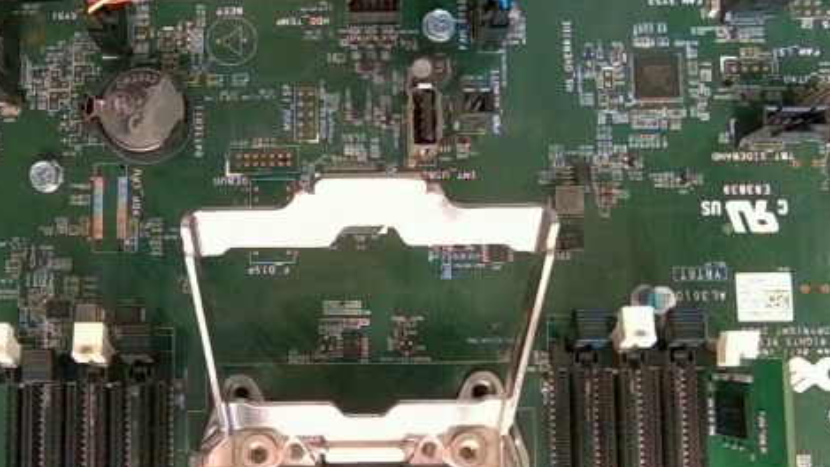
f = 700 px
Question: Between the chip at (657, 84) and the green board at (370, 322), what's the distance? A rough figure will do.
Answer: 0.09 m

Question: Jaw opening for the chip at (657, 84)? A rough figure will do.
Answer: 0.01 m

